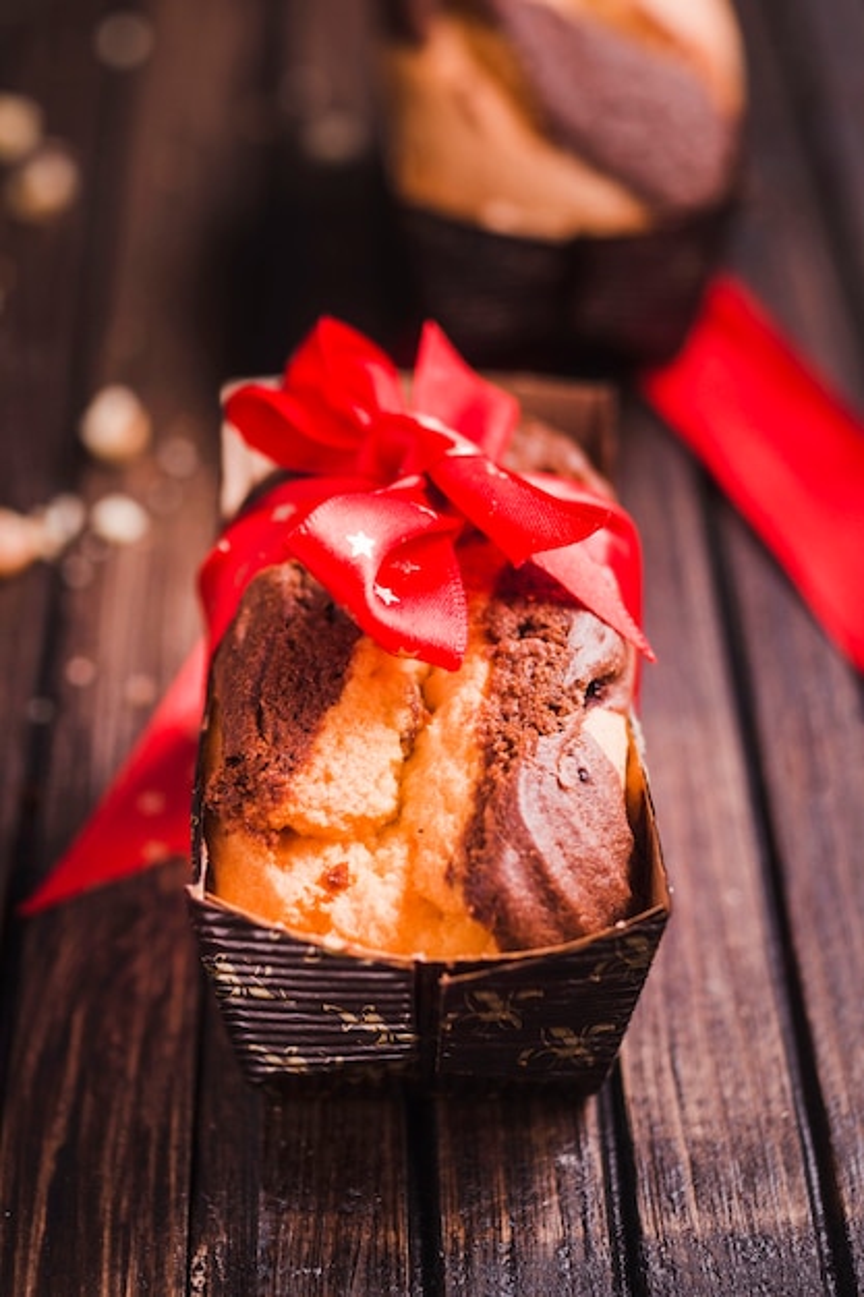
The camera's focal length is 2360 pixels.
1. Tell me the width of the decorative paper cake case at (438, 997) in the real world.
64 millimeters.
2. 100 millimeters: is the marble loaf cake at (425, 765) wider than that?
No.
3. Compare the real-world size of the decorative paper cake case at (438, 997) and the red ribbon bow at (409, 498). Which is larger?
The decorative paper cake case.
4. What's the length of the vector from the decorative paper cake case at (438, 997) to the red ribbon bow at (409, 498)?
73 millimeters.
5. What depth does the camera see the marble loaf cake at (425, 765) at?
336 millimeters.
